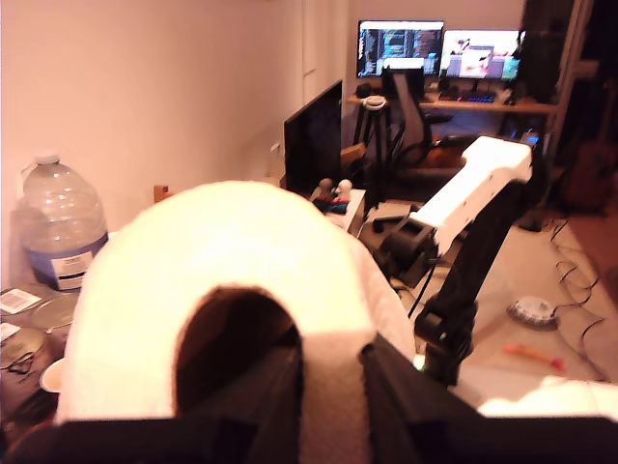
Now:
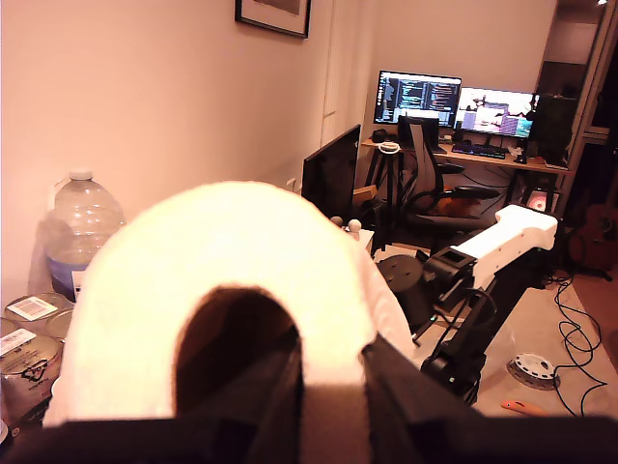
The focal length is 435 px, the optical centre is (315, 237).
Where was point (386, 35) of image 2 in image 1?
out of view
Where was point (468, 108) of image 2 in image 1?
[453, 53]
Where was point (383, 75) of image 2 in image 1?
[363, 25]
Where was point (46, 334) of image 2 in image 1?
[31, 326]
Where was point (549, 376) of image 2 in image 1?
[549, 317]
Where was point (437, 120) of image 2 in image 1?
[422, 68]
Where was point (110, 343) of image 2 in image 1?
moved
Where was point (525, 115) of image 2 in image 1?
[512, 54]
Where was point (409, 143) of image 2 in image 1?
[395, 95]
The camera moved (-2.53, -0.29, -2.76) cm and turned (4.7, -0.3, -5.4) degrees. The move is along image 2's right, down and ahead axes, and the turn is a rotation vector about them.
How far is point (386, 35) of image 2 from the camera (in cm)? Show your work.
Match in image 1: out of view, so can't triangulate
Depth: about 330.6 cm
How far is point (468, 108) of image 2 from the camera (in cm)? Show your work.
Match in image 1: (453, 53)
Lens distortion: small
Corrected for the turn = (453, 53) rotated by (-4.7, 0.3, 5.4) degrees = (466, 107)
Shift in x = 466 - 468 = -2 px, too small to triangulate
Depth: about 338.6 cm
